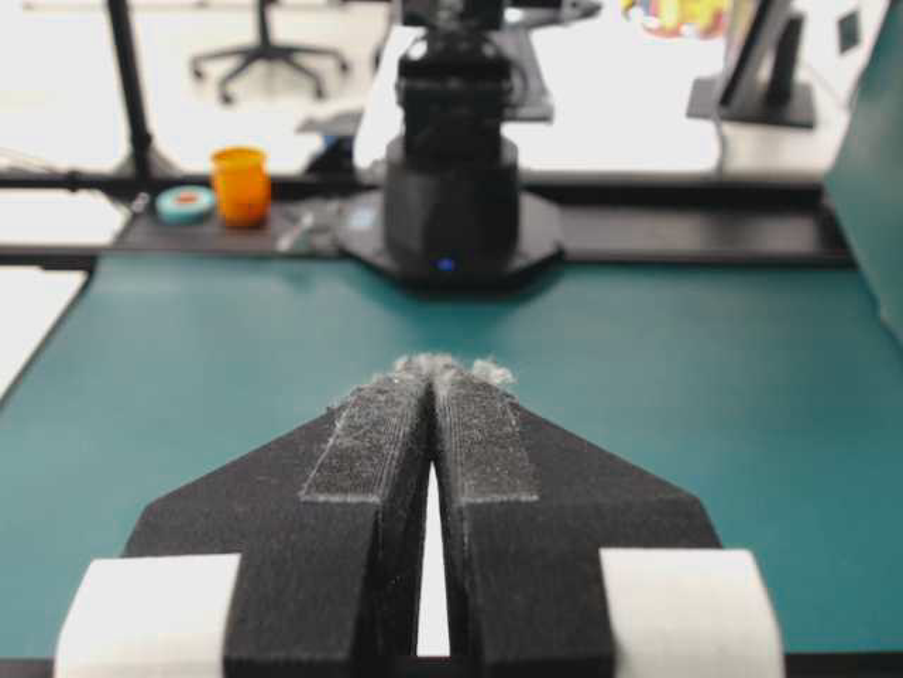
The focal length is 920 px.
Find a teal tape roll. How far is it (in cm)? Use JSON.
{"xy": [185, 205], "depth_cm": 94.8}
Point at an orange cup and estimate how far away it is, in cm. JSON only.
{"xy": [241, 185], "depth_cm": 91.3}
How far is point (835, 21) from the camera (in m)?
1.326
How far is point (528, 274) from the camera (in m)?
0.828
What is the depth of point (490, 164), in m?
0.780
